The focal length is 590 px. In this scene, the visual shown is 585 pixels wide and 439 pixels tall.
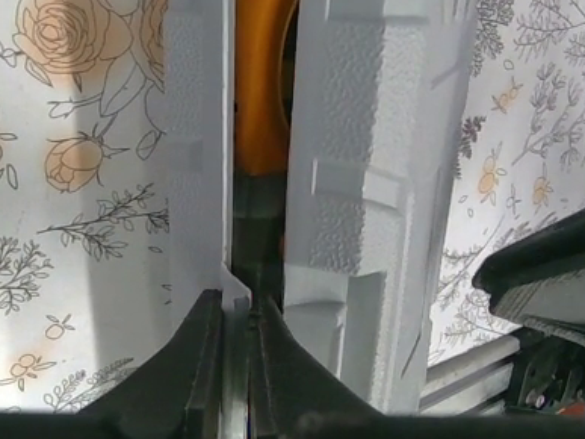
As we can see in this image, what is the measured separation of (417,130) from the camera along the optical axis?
0.137m

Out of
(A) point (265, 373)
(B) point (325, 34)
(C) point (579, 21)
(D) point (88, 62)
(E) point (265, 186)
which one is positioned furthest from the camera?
(C) point (579, 21)

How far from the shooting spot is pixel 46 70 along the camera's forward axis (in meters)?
0.164

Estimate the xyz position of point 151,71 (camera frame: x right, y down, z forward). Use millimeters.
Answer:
(-45, -47, 184)

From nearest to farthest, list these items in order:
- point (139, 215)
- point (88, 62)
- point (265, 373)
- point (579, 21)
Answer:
point (265, 373)
point (88, 62)
point (139, 215)
point (579, 21)

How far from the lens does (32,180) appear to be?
6.71 inches

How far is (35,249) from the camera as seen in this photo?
17.7 cm

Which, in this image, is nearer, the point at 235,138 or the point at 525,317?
the point at 235,138

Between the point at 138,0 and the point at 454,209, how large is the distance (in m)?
0.197

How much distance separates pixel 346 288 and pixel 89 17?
0.107m

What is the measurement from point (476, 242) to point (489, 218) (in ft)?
0.049

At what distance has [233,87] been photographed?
0.423 ft

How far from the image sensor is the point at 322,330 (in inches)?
5.57

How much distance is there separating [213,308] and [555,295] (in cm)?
10.8

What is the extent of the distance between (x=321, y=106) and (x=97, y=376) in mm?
136

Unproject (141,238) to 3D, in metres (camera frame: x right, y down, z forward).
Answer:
(-0.052, 0.007, 0.200)

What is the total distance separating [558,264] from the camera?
0.182 meters

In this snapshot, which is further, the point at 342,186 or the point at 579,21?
the point at 579,21

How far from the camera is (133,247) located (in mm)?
199

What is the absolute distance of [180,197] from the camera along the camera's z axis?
0.140 metres

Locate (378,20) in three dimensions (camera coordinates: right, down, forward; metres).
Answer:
(0.017, -0.040, 0.120)

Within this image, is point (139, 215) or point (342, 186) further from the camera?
point (139, 215)

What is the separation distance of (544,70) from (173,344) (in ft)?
0.945
